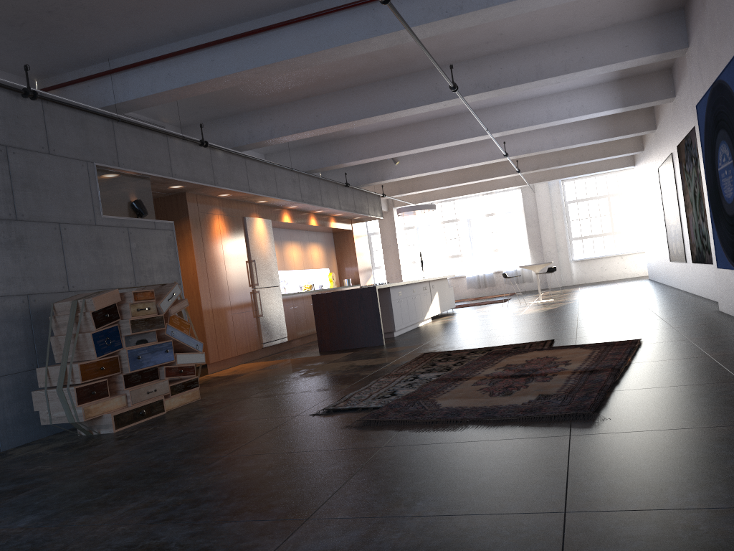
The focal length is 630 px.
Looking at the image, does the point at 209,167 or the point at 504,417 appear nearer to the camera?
the point at 504,417

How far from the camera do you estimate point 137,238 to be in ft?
24.5

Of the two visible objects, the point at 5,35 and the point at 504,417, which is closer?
the point at 504,417

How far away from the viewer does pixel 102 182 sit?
23.5 feet

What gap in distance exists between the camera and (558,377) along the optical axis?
201 inches

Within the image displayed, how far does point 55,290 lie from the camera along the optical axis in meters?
6.22

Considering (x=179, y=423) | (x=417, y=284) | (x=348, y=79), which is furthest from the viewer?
(x=417, y=284)

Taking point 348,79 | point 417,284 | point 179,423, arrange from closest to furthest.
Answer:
point 179,423
point 348,79
point 417,284

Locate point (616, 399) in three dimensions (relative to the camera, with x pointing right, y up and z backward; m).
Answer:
(1.49, -0.73, -4.24)

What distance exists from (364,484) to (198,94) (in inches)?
227

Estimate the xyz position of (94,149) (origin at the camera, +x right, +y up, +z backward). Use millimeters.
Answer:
(-3293, 1537, -6986)

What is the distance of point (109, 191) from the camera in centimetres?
727

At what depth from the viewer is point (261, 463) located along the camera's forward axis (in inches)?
151

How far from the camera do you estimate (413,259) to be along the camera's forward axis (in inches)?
956

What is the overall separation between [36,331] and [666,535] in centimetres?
572

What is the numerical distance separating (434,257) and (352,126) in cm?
1417

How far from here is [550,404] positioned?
13.8 ft

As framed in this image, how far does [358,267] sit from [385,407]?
11391 mm

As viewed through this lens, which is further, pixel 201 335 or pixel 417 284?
pixel 417 284

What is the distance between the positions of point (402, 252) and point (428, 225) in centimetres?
266

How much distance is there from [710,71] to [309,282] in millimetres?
9903

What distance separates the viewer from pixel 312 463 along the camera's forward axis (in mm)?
3696

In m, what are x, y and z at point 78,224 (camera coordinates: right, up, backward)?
(-3.29, 0.67, -6.61)
